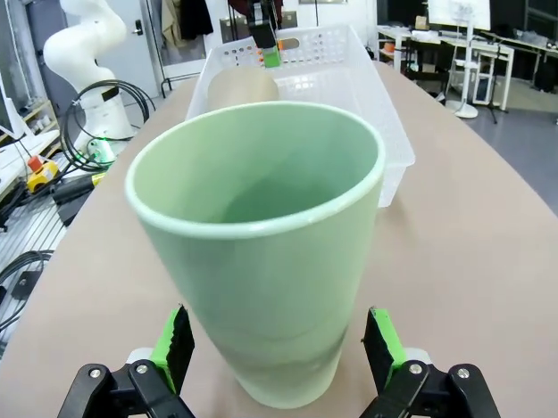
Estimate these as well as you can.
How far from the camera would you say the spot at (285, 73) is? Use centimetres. The spot at (285, 73) lies at roughly 46.4 cm from the camera.
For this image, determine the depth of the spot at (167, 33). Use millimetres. In this image, the depth of the spot at (167, 33) is roughly 3197 mm.
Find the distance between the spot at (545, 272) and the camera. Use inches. The z-distance from the camera to the spot at (545, 272) is 8.9 in.
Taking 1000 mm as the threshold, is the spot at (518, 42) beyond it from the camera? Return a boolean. true
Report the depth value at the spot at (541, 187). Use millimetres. From the viewpoint of this photo, the spot at (541, 187) is 1685 mm away.
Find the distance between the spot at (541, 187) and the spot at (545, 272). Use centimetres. Between the spot at (541, 187) and the spot at (545, 272), the distance is 212.7 cm.
